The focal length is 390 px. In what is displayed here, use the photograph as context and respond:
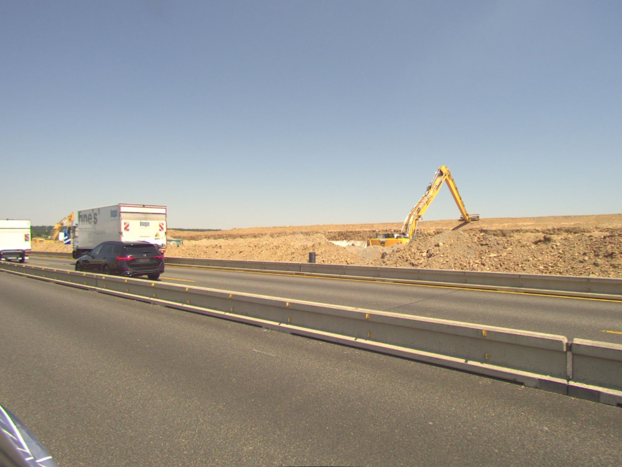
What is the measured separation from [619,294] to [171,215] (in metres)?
19.4

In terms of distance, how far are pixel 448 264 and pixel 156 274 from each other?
11670mm

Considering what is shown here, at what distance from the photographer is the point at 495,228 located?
37.8 meters

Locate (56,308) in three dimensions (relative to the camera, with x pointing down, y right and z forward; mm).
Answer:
(1608, -5638, 8742)

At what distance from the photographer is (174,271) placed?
43.4ft

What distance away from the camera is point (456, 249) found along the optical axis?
57.2 ft

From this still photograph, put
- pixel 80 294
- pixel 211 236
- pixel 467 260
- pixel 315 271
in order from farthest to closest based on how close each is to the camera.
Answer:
pixel 211 236, pixel 467 260, pixel 315 271, pixel 80 294

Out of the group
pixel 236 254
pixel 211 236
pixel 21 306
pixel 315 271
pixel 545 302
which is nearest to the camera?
pixel 545 302

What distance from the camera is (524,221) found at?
36917mm

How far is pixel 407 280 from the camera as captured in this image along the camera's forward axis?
12.5 metres

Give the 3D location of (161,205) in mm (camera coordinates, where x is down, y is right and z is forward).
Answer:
(-1432, -7972, 20849)

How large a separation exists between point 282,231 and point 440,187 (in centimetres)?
3004

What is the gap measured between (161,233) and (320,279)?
34.6 ft

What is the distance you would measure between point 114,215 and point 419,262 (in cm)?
1573

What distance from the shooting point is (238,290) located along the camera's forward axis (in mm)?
11474

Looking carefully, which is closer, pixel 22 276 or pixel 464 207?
pixel 22 276

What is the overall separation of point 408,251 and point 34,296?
49.6 feet

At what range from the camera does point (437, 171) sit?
1379 inches

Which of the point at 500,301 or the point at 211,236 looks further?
the point at 211,236

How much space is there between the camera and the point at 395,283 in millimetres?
12717

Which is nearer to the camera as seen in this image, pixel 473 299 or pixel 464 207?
pixel 473 299

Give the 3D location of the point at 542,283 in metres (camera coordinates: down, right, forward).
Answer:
(1.26, 6.00, 9.91)

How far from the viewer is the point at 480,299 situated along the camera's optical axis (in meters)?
9.09
